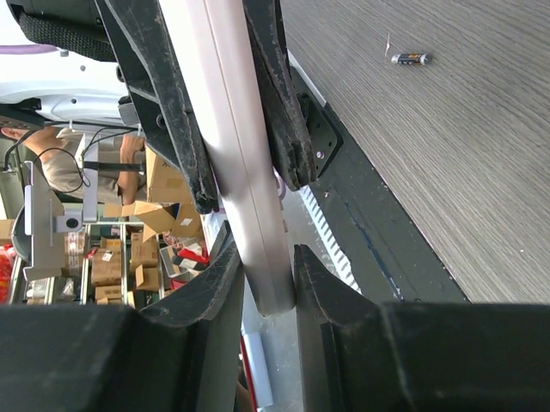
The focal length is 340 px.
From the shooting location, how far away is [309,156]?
0.086 m

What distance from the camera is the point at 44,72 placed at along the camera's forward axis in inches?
11.98

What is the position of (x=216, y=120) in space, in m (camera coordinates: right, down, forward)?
(-0.014, -0.021, 0.081)

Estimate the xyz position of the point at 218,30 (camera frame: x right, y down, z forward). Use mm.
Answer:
(-12, -38, 72)

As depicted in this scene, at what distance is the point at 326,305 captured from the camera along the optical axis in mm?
77

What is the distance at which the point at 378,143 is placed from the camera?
0.360 m

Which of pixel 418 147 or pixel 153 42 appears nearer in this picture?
pixel 153 42

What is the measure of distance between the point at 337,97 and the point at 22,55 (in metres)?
0.330

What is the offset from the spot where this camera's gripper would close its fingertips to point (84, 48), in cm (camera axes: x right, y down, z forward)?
(-12.1, -12.0, 6.6)

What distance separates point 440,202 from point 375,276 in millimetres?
107

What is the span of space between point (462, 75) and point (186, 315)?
29.7 centimetres

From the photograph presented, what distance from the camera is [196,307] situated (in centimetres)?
7.4

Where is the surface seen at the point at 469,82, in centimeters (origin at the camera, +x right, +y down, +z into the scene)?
(15.5, -9.9, 26.8)

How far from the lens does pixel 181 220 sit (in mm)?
2734

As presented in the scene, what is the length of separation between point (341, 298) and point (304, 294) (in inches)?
0.51

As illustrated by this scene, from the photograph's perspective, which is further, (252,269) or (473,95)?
(473,95)

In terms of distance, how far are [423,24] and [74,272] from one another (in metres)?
3.298

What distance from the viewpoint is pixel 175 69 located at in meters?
0.089

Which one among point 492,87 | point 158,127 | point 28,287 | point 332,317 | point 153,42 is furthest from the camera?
point 28,287

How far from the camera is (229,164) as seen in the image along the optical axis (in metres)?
0.088

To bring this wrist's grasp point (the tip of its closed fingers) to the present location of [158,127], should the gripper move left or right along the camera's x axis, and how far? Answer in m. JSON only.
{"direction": "left", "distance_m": 0.047}

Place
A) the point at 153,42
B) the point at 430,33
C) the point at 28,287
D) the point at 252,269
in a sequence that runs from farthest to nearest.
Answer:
the point at 28,287 > the point at 430,33 > the point at 252,269 > the point at 153,42

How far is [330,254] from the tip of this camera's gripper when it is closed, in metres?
0.292

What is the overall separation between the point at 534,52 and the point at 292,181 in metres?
0.241

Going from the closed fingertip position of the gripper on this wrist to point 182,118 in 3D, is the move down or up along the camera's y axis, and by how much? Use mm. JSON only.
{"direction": "up", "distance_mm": 40}

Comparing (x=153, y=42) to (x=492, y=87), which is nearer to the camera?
(x=153, y=42)

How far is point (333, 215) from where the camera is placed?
42.6cm
